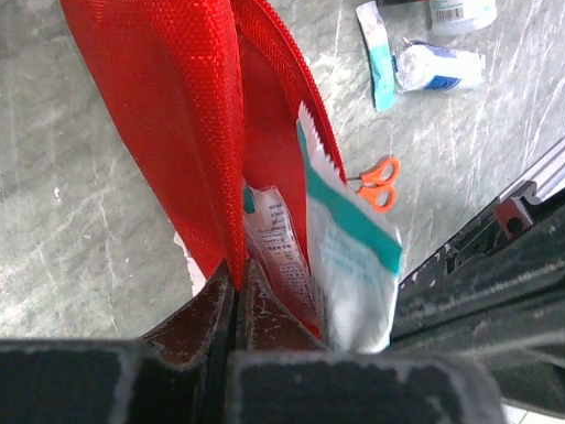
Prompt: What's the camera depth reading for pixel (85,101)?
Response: 191 mm

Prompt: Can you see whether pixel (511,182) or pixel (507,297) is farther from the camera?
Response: pixel (511,182)

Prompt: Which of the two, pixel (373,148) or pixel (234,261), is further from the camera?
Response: pixel (373,148)

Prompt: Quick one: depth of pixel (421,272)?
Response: 434 mm

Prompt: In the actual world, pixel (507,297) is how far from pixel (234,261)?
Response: 66 mm

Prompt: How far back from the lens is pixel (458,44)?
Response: 385 mm

